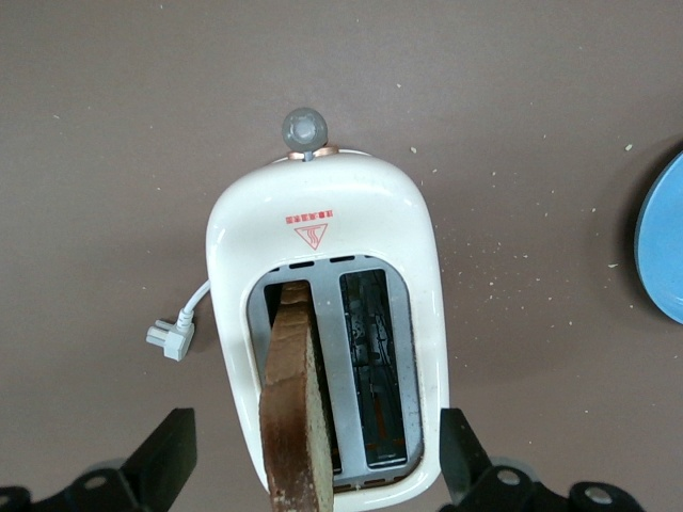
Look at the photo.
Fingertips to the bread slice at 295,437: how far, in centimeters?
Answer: 1.6
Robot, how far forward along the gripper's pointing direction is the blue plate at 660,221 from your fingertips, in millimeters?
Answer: 223
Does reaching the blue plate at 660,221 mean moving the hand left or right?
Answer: right
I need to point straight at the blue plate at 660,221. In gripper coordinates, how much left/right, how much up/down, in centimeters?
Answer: 30.1 to the right, 7.9 up
